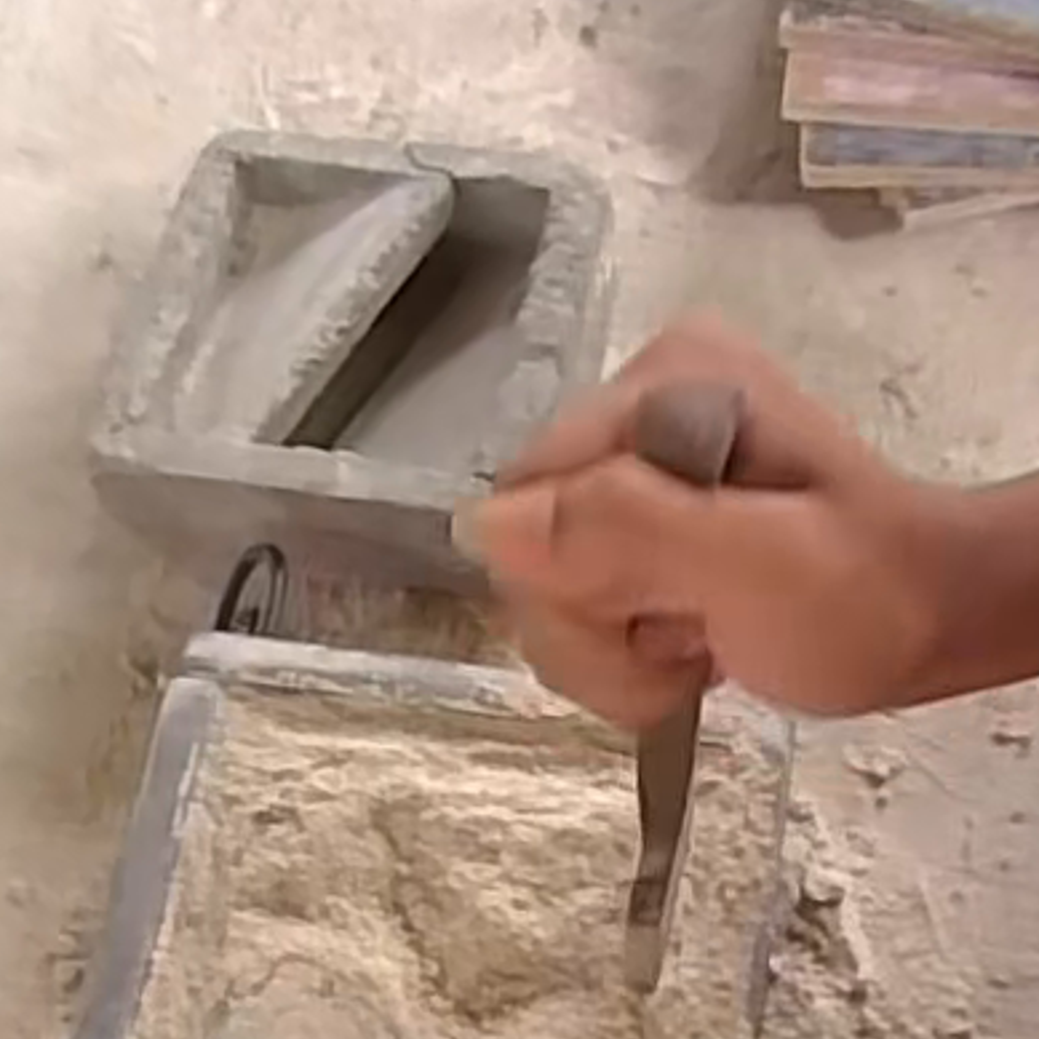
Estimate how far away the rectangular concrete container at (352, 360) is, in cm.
73.6
